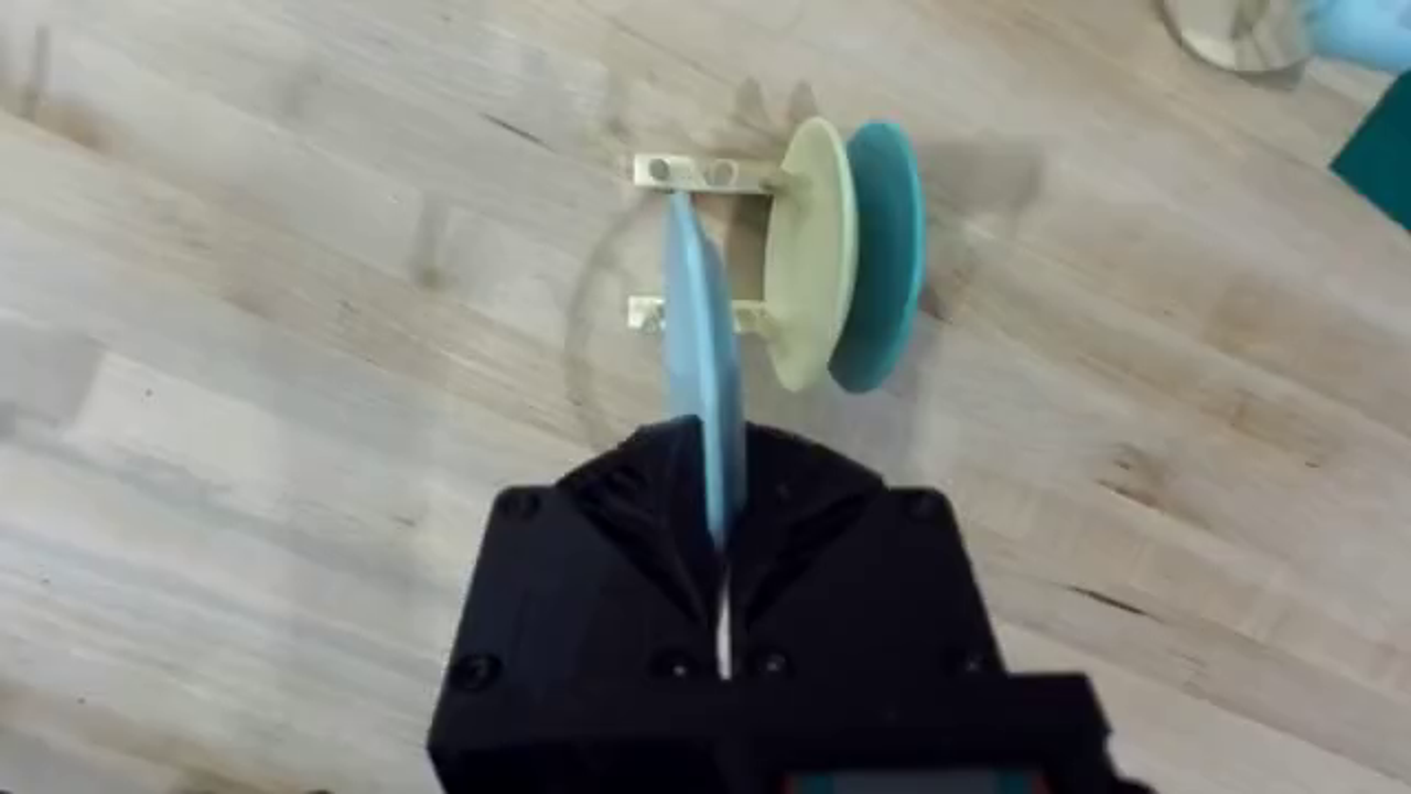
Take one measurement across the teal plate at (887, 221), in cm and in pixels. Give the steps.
Real span ≈ 10.3 cm
Opposite edges: (870, 388), (891, 124)
Span in pixels = √((891 - 870)² + (388 - 124)²) = 265 px
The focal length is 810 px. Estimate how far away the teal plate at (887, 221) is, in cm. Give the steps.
Distance from the camera = focal length × real span / span in pixels = 810 × 10.3 / 265 = 31.5 cm
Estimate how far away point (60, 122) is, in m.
0.381
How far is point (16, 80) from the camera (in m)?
0.376
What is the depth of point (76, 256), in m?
0.394
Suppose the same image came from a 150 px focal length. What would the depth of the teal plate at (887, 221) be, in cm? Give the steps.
Distance from the camera = focal length × real span / span in pixels = 150 × 10.3 / 265 = 5.8 cm
